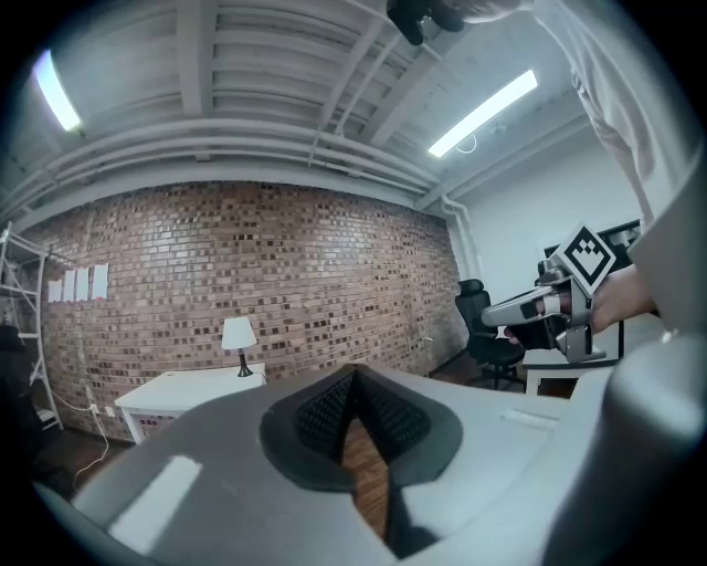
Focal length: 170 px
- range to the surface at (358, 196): 1.876 meters
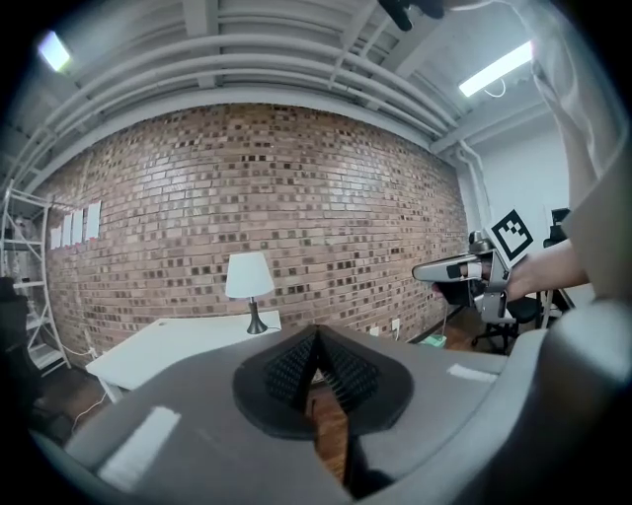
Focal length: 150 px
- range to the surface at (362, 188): 1.132 meters
